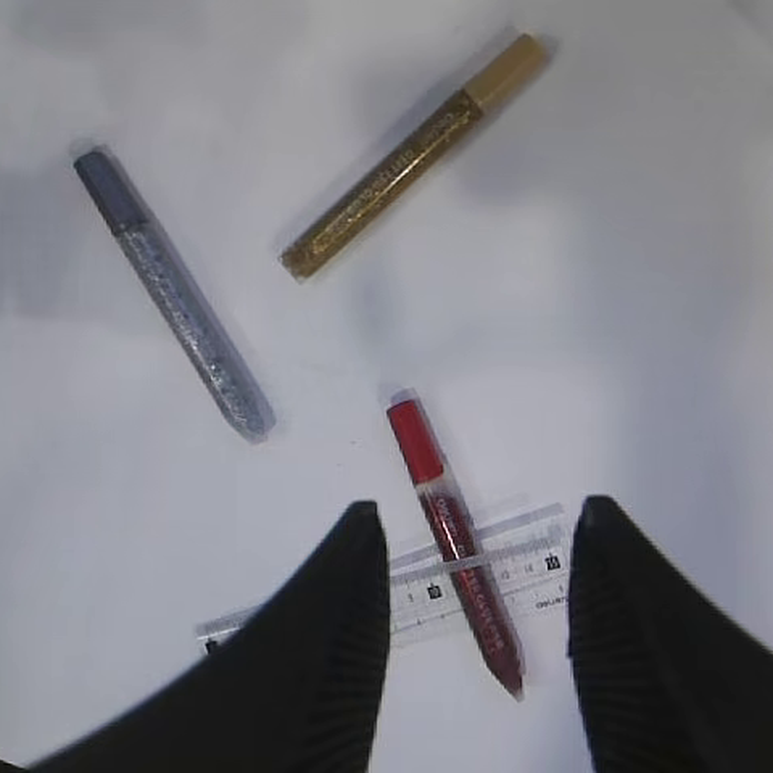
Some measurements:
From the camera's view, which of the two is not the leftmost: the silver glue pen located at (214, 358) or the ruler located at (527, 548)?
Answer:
The ruler.
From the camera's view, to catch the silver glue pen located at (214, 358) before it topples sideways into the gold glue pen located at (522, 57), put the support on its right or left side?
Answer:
Right.
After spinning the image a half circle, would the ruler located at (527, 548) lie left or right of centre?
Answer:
Left.
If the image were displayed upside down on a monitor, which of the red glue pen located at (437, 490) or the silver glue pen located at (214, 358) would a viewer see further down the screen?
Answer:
The silver glue pen.
